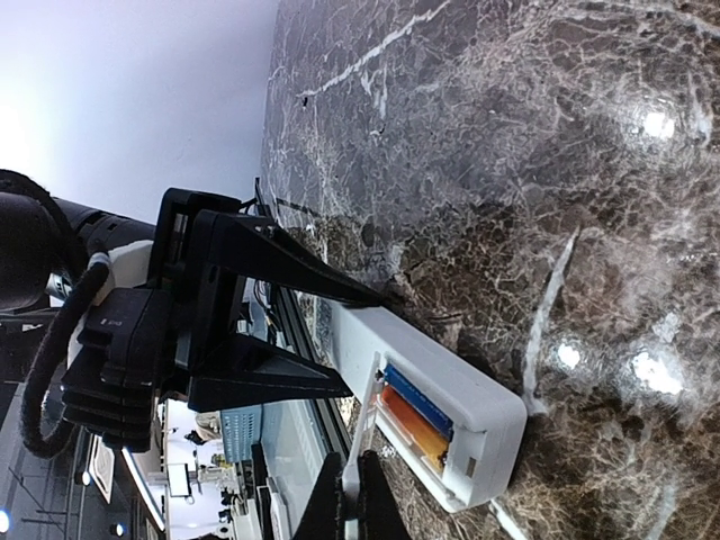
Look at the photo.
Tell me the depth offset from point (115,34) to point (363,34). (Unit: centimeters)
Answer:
-29.5
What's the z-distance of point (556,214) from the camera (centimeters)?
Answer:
8.4
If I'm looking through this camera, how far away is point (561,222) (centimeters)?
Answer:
8.3
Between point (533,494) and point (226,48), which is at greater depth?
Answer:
point (226,48)
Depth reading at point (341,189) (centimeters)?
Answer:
23.4
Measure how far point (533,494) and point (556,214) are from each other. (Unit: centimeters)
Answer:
7.6
